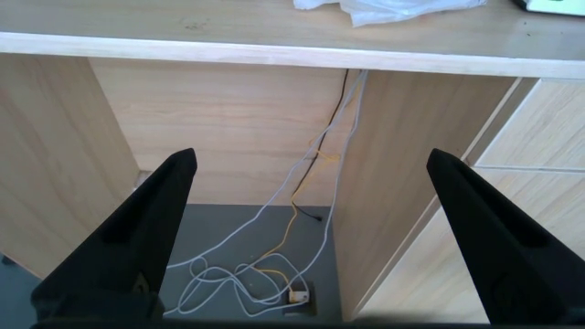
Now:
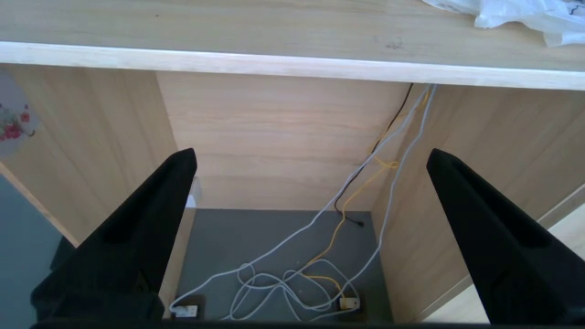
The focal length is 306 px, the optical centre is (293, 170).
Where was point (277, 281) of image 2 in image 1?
[228, 275]
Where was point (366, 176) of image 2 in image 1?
[318, 170]
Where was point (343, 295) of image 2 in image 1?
[290, 289]
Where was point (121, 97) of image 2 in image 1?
[38, 88]
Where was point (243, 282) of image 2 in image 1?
[194, 275]
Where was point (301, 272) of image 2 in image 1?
[253, 266]
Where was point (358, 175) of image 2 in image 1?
[310, 168]
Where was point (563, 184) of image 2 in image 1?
hidden
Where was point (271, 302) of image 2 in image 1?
[219, 295]
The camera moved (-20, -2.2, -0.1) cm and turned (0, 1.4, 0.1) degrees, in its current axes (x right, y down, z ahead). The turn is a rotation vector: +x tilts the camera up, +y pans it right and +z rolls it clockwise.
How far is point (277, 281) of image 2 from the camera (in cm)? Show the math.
In image 1: (228, 275)
Lens distortion: small
With the camera's turn undone = (228, 275) rotated by (0, -1.4, -0.1) degrees = (220, 276)
Disparity in x = 220 - 277 = -57 px
Pixels from centre = 220 - 293 = -73 px
Depth = (focal length · move right - pixels from centre · move ahead) / disparity = (306 · (-20) - (-73) · (-0.1)) / (-57) = (-6120 - 7.3) / (-57) = -6127.3 / (-57) = 107.5 cm
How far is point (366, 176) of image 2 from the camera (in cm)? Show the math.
In image 1: (318, 170)
Lens distortion: small
With the camera's turn undone = (318, 170) rotated by (0, -1.4, -0.1) degrees = (310, 170)
Disparity in x = 310 - 366 = -56 px
Pixels from centre = 310 - 293 = 17 px
Depth = (focal length · move right - pixels from centre · move ahead) / disparity = (306 · (-20) - 17 · (-0.1)) / (-56) = (-6120 - (-1.7)) / (-56) = -6118.3 / (-56) = 109.3 cm
